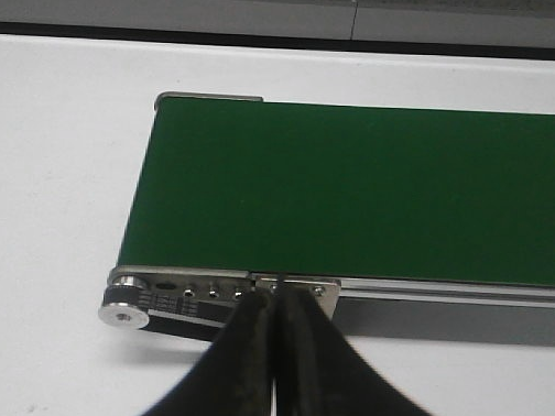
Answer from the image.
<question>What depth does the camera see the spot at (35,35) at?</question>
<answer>roughly 55.6 cm</answer>
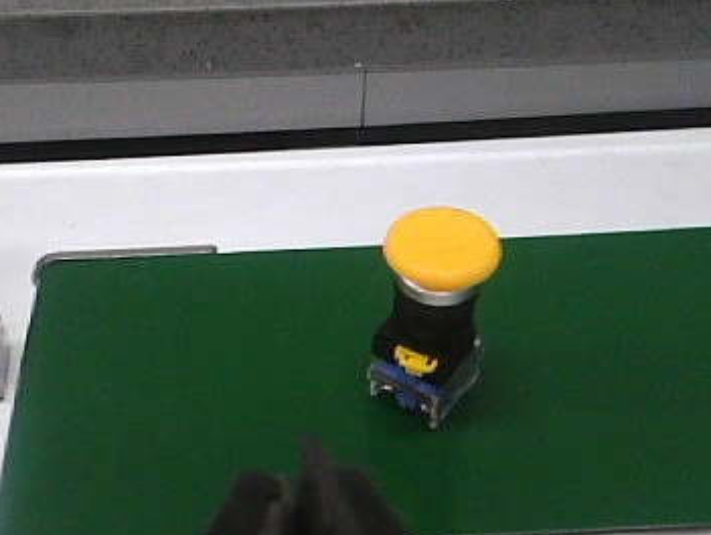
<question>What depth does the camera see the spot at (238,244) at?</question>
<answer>roughly 53.9 cm</answer>
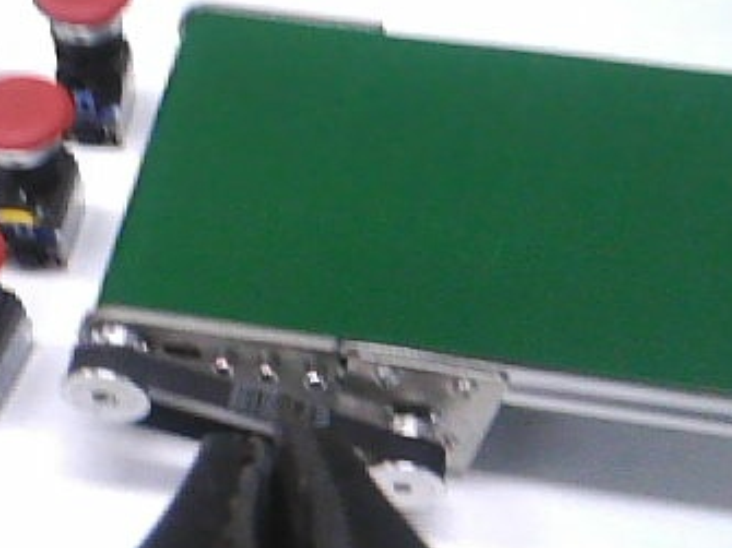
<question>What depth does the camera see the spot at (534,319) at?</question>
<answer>roughly 34.0 cm</answer>
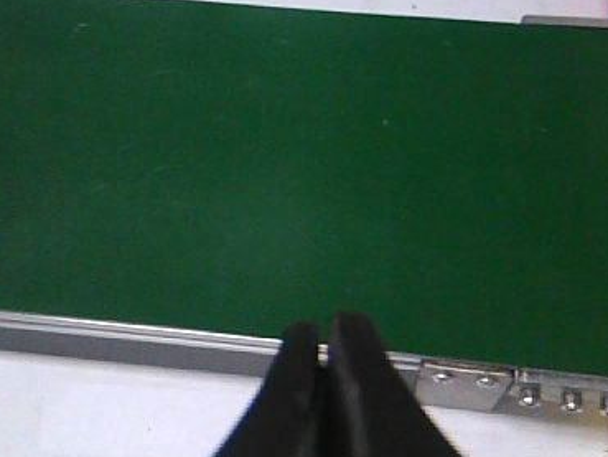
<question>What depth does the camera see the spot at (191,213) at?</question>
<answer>roughly 32.1 cm</answer>
